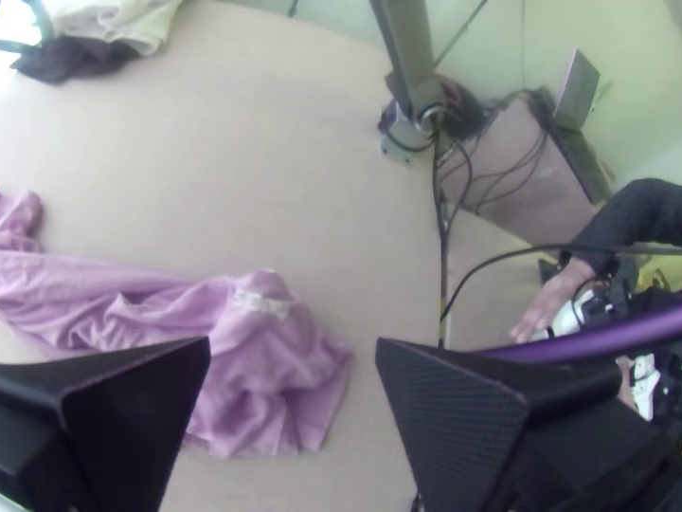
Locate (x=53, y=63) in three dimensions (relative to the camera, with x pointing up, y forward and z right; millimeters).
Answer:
(315, 291, -433)

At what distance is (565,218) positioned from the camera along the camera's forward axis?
835 millimetres

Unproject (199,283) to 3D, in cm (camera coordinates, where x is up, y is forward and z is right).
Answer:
(-2.5, 28.5, -13.2)

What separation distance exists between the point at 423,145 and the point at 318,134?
16.4 centimetres

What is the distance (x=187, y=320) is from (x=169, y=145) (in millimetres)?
221

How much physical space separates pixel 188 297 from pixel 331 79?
422 millimetres

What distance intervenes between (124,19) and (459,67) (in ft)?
4.954

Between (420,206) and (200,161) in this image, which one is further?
(420,206)

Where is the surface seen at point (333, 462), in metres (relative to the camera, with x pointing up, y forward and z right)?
(-0.221, 0.302, 0.000)

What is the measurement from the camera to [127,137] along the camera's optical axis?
1.065 ft

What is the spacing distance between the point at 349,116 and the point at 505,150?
560 millimetres

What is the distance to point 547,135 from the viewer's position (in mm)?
722

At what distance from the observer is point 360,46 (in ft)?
1.873

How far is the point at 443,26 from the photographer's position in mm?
1288

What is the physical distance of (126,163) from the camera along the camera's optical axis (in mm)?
314

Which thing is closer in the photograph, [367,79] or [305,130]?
[305,130]

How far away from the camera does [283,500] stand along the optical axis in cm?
26.7

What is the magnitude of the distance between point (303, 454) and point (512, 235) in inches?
19.94

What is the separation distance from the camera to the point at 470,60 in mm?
1308

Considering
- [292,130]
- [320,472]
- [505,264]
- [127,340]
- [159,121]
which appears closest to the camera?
[127,340]

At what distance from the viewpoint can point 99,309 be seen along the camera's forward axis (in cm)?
23.2

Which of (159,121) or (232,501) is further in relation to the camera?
(159,121)

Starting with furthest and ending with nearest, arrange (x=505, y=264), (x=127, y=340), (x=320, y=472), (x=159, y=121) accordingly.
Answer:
(x=505, y=264) → (x=159, y=121) → (x=320, y=472) → (x=127, y=340)
